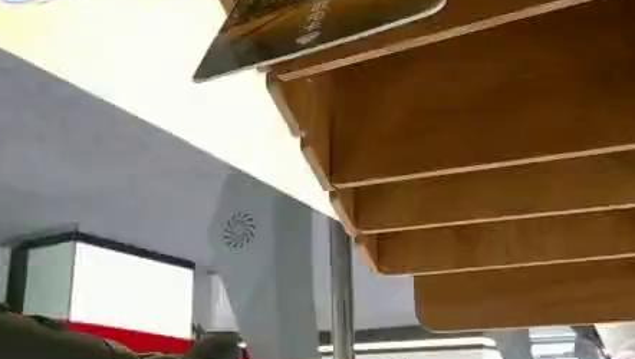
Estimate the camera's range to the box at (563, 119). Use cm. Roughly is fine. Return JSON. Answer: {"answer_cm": 18}
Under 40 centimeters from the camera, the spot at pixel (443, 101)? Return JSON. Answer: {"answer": true}
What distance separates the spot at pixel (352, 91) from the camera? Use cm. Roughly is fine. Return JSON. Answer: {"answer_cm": 22}
